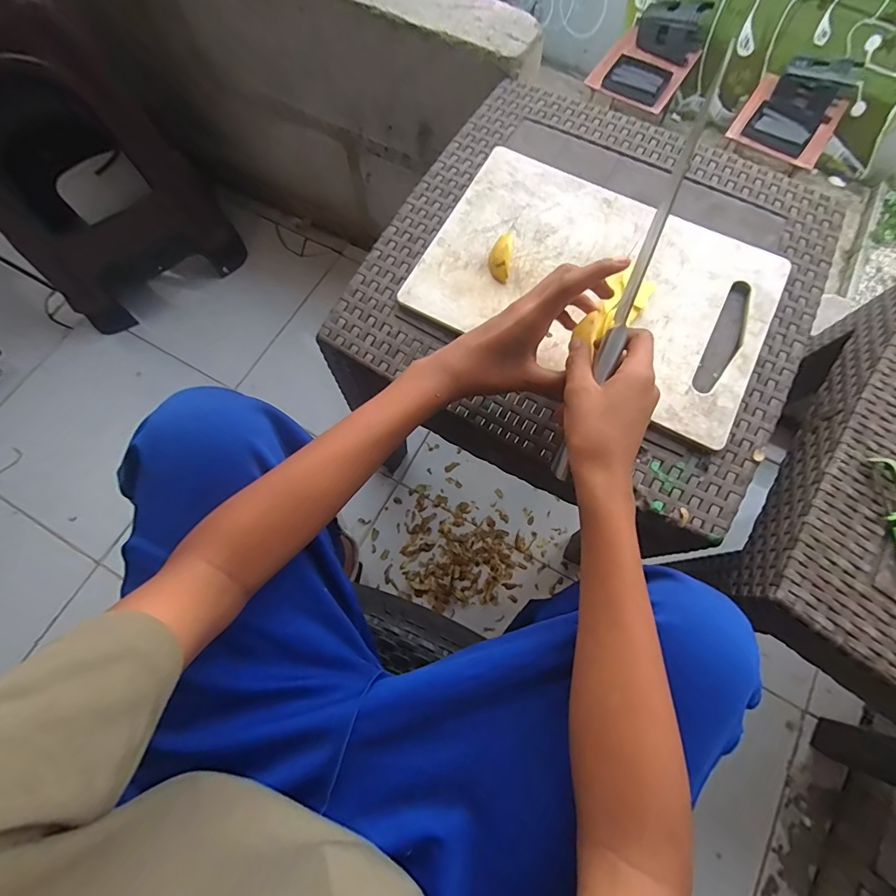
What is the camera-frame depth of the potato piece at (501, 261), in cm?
46.1
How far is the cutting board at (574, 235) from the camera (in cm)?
46.2
